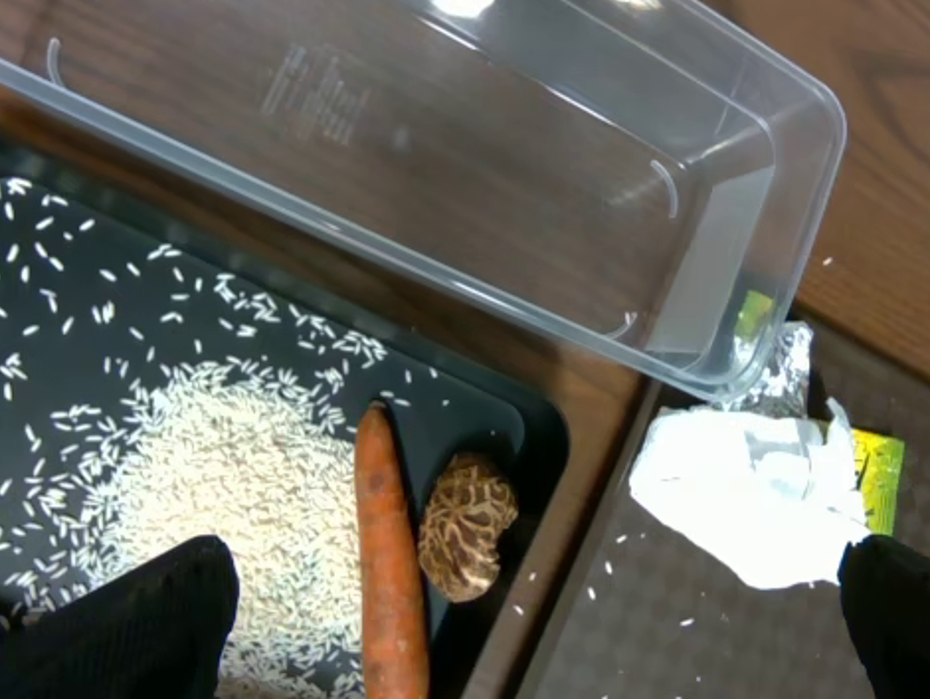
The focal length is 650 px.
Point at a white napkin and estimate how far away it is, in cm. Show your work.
Position in the image: (743, 478)
Edges: (643, 506), (856, 491)
Apparent size = sqrt((856 - 643)^2 + (506 - 491)^2) = 214 px
Real size ≈ 10.6 cm
Distance = focal length * real size / apparent size = 650 * 10.6 / 214 = 32.2 cm
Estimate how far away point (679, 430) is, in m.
0.30
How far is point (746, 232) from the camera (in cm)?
27.9
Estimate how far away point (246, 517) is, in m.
0.28
